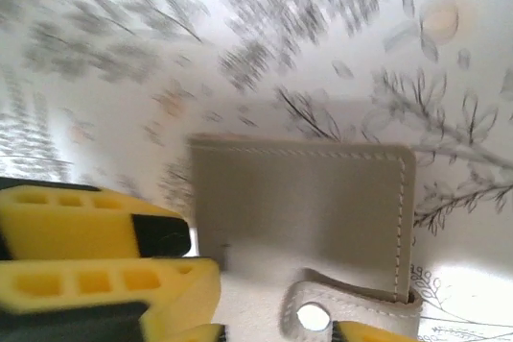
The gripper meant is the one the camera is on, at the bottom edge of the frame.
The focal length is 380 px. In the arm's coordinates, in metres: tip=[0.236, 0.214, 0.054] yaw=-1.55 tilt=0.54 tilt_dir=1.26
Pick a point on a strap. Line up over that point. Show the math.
Strap: pixel (316, 300)
Going straight down, the gripper lands at: (317, 294)
Gap right in the picture: about 0.000 m
Gap up in the picture: about -0.002 m
Picture right, in the arm's axes = (cos(yaw), sin(yaw)) = (cos(-1.55), sin(-1.55)) = (0.021, -1.000)
Picture up, in the arm's axes = (-sin(yaw), cos(yaw)) = (1.000, 0.021)
Move = gap right * picture right + gap up * picture up = 0.000 * (0.021, -1.000) + (-0.002) * (1.000, 0.021) = (-0.002, 0.000) m
Goal = tip + move = (0.236, 0.214) + (-0.002, 0.000) = (0.234, 0.214) m
Length of the move = sqrt((-0.002)^2 + 0.000^2) = 0.002 m
Lined up before moving (within 0.02 m)? 0.002 < 0.02, so yes
